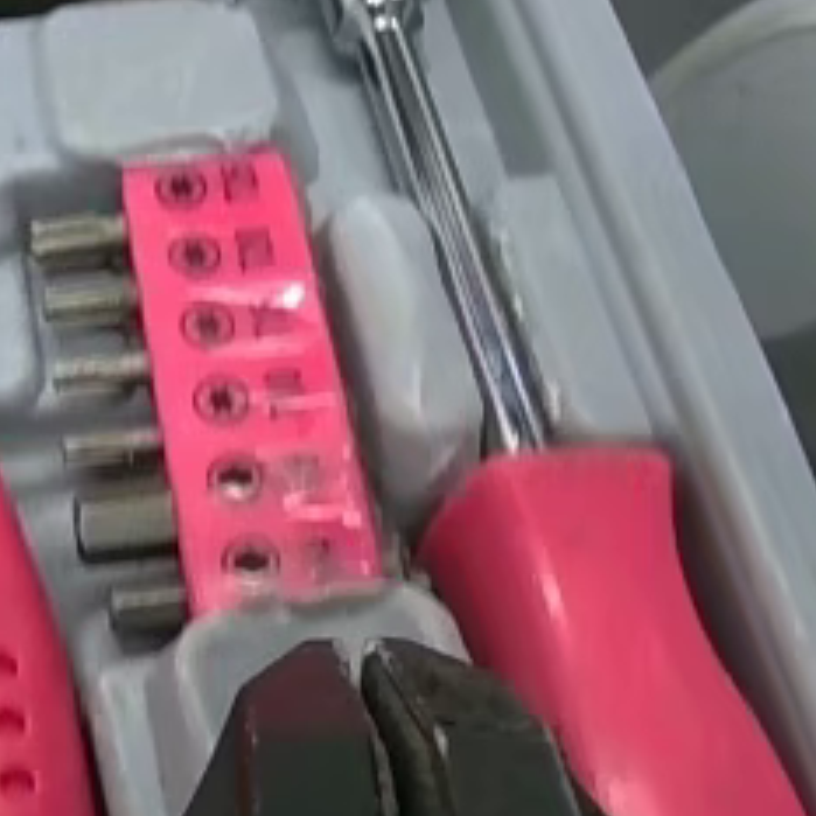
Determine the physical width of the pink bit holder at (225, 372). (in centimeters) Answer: approx. 1.6 centimeters
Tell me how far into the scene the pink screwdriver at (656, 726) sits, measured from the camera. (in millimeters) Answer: approx. 98 millimeters
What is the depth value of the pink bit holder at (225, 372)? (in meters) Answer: approx. 0.118 meters
